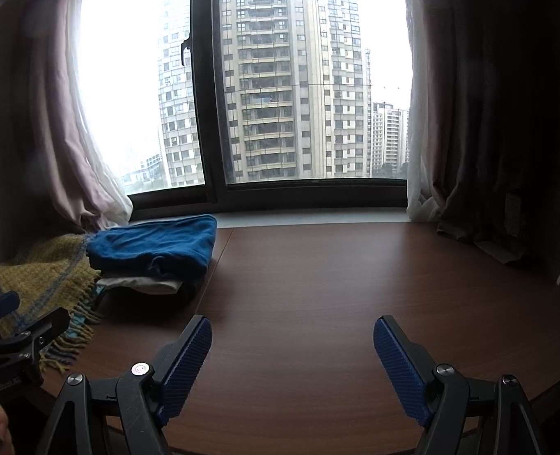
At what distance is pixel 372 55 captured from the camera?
632 millimetres

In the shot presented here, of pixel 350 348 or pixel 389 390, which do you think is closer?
pixel 389 390

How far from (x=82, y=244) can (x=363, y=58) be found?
3.232 ft

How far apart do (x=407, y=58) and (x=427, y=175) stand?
41.2 centimetres

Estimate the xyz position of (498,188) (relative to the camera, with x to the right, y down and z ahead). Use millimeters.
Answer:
(576, -118, 477)

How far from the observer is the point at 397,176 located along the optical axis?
824 mm

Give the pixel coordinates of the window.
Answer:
(289, 88)

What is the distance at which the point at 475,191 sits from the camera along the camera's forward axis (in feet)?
1.769

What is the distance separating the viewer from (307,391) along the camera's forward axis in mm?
262

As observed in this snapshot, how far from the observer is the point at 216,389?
0.267m

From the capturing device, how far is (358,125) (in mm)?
758

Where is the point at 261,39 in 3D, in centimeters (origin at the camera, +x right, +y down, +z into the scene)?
(-6.7, -60.1, 63.9)

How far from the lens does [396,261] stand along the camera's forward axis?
0.513 metres

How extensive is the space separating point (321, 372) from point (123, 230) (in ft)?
1.624

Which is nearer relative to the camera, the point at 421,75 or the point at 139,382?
the point at 139,382

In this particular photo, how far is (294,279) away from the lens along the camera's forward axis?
1.556 ft

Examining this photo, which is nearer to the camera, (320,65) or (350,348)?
(350,348)

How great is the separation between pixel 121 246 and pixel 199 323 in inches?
18.25
